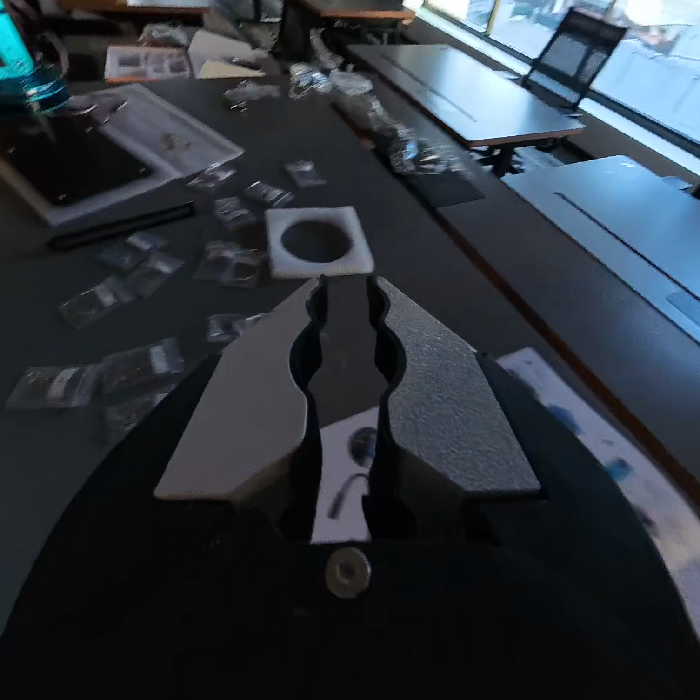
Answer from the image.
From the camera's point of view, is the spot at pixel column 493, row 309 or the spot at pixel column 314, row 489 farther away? the spot at pixel column 493, row 309
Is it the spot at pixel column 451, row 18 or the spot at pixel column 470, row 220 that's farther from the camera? The more distant is the spot at pixel column 451, row 18.
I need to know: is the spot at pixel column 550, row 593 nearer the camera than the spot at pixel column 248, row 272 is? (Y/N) Y.
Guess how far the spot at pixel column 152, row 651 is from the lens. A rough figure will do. Looks like 0.05 m.
